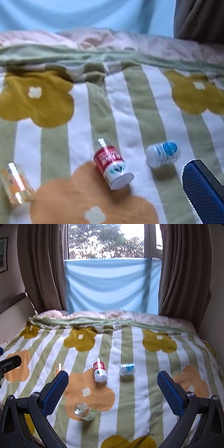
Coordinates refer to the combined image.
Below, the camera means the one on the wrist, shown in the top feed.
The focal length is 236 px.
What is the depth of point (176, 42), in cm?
108.4
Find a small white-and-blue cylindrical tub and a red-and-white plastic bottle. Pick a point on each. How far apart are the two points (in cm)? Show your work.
Small white-and-blue cylindrical tub: pixel (161, 153), depth ~ 54.3 cm
Red-and-white plastic bottle: pixel (112, 164), depth ~ 50.6 cm
Gap across the image ~ 12.7 cm
Depth gap = 54.3 - 50.6 = 3.7 cm
Distance = sqrt(gap across the image**2 + depth gap**2) = sqrt(12.7**2 + 3.7**2) = 13.2 cm
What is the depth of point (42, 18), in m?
1.150
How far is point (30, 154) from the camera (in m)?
0.568
